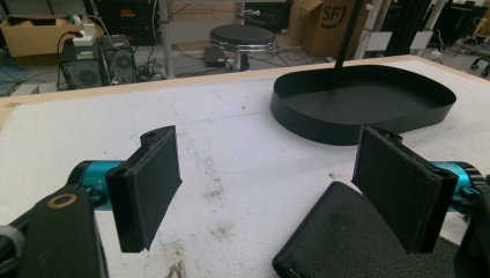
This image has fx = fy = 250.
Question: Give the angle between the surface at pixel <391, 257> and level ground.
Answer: Around 4°

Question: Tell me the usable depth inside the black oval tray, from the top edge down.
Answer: Around 1 inch

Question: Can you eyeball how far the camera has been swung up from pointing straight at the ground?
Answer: Around 54°

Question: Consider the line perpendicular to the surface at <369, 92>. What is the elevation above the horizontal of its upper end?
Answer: Around 89°

